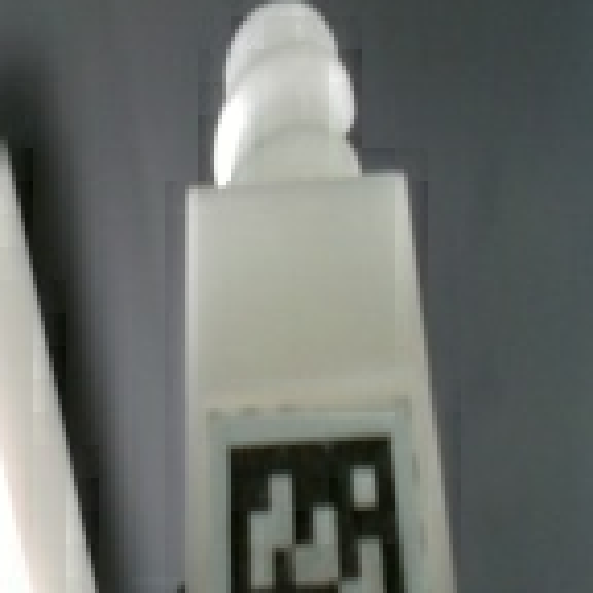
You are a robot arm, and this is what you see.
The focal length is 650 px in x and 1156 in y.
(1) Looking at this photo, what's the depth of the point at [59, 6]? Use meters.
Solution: 0.158
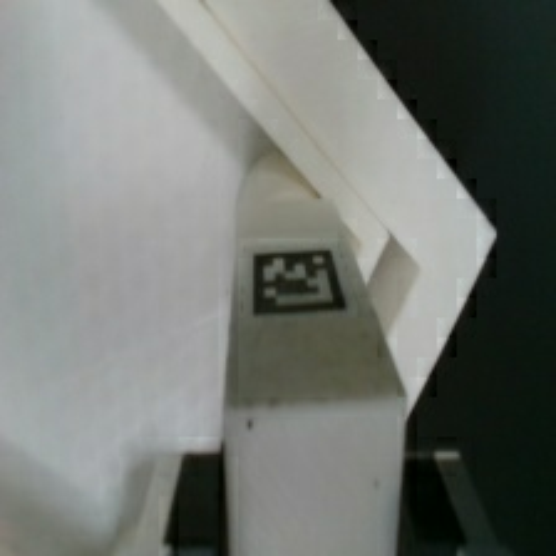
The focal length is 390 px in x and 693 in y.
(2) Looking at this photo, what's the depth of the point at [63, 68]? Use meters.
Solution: 0.141
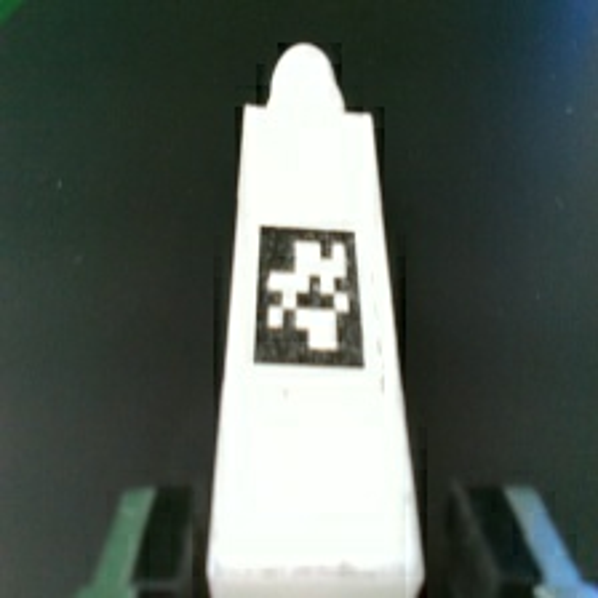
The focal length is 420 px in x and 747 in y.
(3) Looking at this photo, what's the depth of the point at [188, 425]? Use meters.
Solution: 0.101
